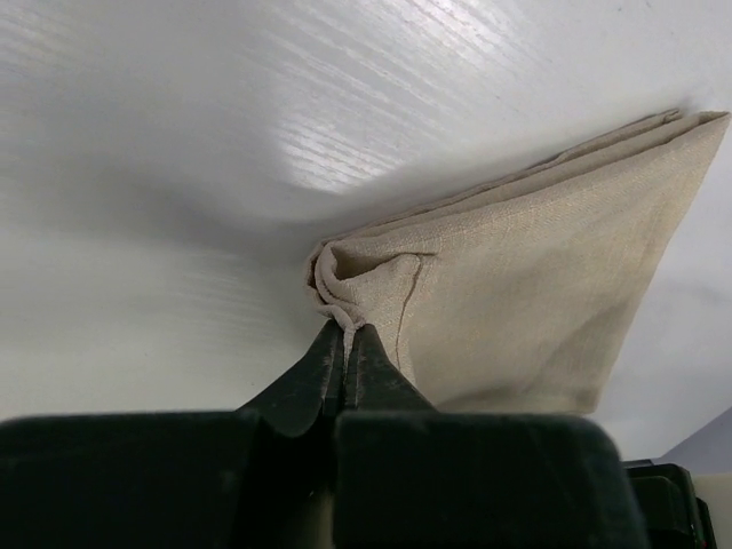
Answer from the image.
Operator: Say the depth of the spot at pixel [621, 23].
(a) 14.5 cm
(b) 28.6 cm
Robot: a
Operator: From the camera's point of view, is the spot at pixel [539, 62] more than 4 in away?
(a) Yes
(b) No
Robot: a
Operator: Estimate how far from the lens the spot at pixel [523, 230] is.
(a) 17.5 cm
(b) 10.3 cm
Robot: a
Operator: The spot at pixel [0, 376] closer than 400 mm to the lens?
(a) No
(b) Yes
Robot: b
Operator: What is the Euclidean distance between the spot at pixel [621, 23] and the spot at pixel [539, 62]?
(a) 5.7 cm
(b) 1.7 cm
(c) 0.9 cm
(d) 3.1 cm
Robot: d
